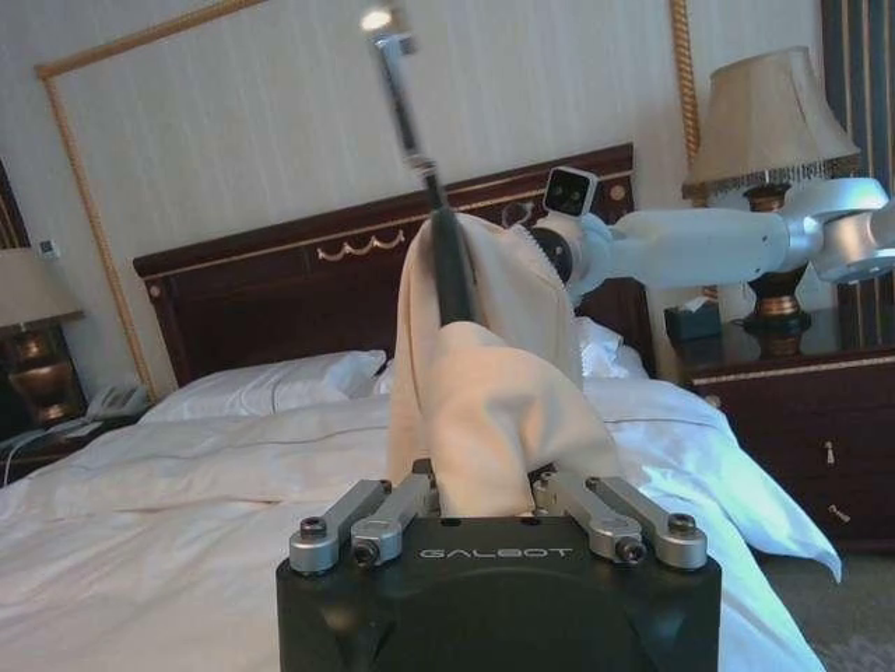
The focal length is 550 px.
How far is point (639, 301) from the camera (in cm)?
186.3
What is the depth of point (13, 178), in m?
2.342
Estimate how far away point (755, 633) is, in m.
0.537
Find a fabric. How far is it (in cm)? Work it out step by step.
Position in the image: (337, 377)
Endpoints: (152, 408), (375, 371)
Span in pixels = √((375 − 152)² + (408 − 371)²) = 226 px
Real span ≈ 79.8 cm
Depth = focal length × real span ÷ span in pixels = 550 × 79.8 ÷ 226 = 194.2 cm
